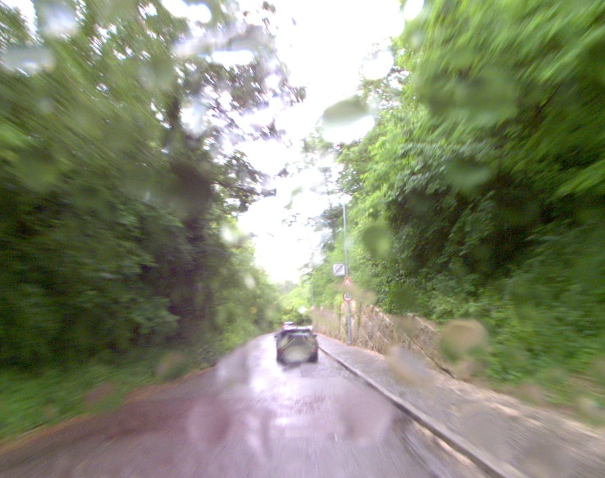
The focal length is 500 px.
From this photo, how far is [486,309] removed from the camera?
1154 cm

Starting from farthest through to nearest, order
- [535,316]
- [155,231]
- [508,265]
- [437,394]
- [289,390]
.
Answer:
[508,265], [155,231], [289,390], [535,316], [437,394]

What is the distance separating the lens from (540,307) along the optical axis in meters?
10.3

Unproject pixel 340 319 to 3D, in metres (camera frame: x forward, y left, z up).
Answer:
(33.83, -2.43, -5.47)

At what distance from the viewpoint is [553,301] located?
10.1m

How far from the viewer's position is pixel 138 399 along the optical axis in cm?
1007

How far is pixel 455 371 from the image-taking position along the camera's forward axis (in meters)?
10.3

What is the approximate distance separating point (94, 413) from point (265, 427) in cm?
350

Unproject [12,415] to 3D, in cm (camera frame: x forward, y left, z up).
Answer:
(652, 418, -247)

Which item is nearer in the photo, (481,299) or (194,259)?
(481,299)

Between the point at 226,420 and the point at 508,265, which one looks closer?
the point at 226,420

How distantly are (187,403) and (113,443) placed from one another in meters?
3.26

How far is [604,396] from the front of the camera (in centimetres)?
667

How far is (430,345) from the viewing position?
12.6m

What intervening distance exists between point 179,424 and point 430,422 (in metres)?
3.70

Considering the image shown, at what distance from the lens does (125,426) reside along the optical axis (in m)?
7.05

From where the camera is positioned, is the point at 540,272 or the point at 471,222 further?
the point at 471,222

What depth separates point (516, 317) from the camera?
10050mm

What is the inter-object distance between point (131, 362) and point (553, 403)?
377 inches

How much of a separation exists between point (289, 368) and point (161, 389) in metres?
5.86

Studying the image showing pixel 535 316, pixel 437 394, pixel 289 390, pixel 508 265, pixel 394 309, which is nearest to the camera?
pixel 437 394

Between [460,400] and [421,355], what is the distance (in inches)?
217

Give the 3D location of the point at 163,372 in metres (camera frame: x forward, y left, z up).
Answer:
(13.49, 4.00, -3.72)
